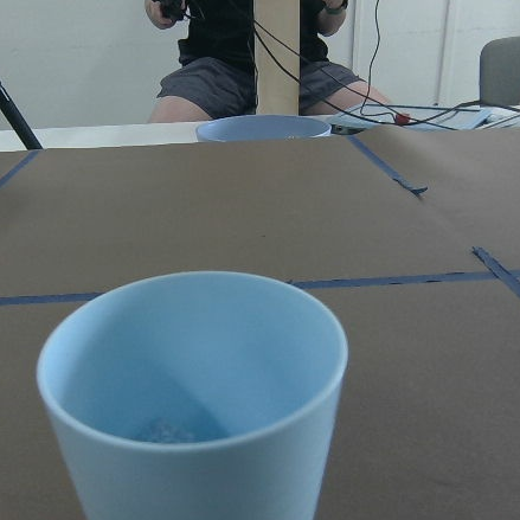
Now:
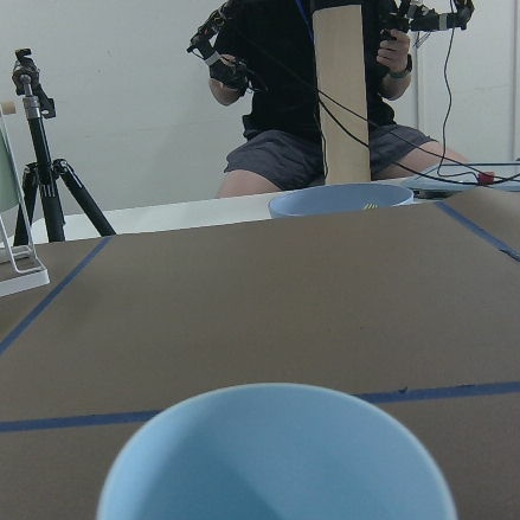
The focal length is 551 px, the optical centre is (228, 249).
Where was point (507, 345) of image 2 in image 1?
[379, 251]
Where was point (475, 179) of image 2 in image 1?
[392, 119]
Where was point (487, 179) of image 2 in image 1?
[403, 120]
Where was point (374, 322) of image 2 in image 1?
[275, 232]
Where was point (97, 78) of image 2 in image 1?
out of view
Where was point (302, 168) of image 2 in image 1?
[235, 99]
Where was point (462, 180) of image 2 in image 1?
[381, 120]
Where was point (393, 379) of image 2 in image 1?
[282, 274]
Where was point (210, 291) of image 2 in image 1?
[133, 202]
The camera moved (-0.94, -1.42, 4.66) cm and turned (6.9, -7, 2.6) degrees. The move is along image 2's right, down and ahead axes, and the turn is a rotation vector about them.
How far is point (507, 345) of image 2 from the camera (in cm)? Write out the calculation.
Same point in image 1: (379, 251)
Lens distortion: small
Corrected for the turn = (379, 251) rotated by (-6.9, 7, -2.6) degrees = (457, 310)
Shift in x = 457 - 507 = -50 px
Pixels from centre = 457 - 228 = 229 px
Depth = (focal length * move right - pixels from centre * move ahead) / shift = (551 * (-0.94) - 229 * 4.66) / (-50) = (-517.94 - 1067.14) / (-50) = -1585.08 / (-50) = 31.7 cm
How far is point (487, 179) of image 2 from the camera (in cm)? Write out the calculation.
Same point in image 1: (403, 120)
Lens distortion: small
Corrected for the turn = (403, 120) rotated by (-6.9, 7, -2.6) degrees = (471, 175)
Shift in x = 471 - 487 = -16 px
Pixels from centre = 471 - 228 = 243 px
Depth = (focal length * move right - pixels from centre * move ahead) / shift = (551 * (-0.94) - 243 * 4.66) / (-16) = (-517.94 - 1132.38) / (-16) = -1650.32 / (-16) = 103.1 cm
